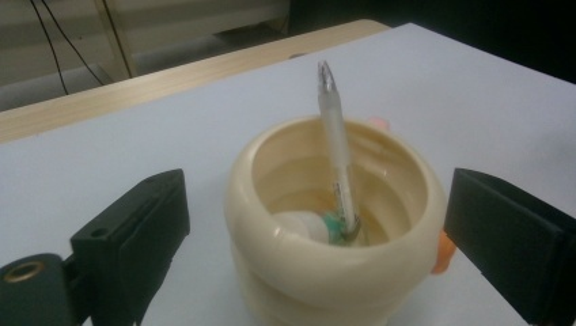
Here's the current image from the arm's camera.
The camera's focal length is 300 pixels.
- I wonder if the spot at pixel (311, 121) is further away from the camera than the spot at pixel (349, 285).
- Yes
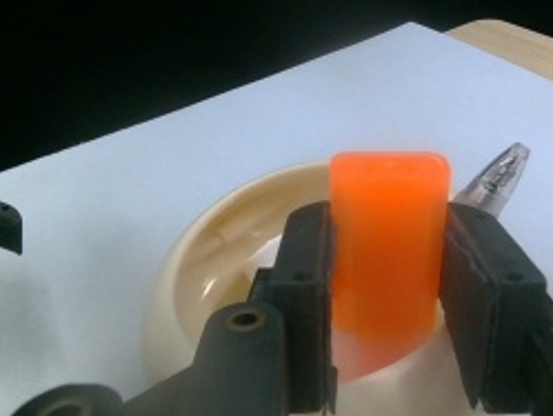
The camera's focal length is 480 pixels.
- I wonder if the spot at pixel (280, 3) is further away from the camera than the spot at pixel (61, 379).
- Yes
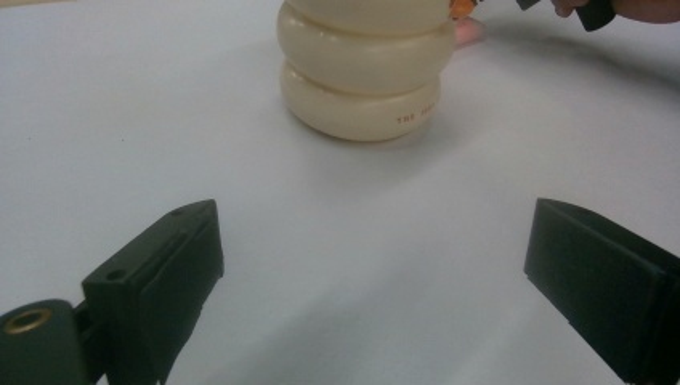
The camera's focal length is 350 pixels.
- I wonder if the spot at pixel (24, 121) is further away from the camera than the spot at pixel (656, 348).
- Yes
